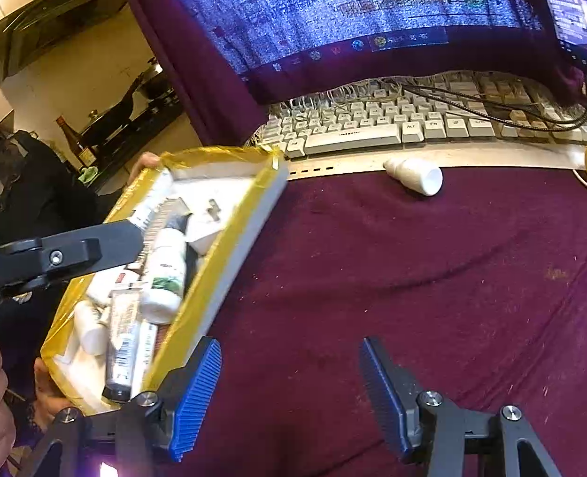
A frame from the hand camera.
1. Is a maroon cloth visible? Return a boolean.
True
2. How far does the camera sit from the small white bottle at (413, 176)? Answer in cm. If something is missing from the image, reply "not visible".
Around 21.8 cm
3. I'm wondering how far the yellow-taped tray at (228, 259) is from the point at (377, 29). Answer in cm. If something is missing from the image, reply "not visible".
Around 30.9 cm
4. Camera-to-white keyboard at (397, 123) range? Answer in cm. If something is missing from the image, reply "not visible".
Around 27.6 cm
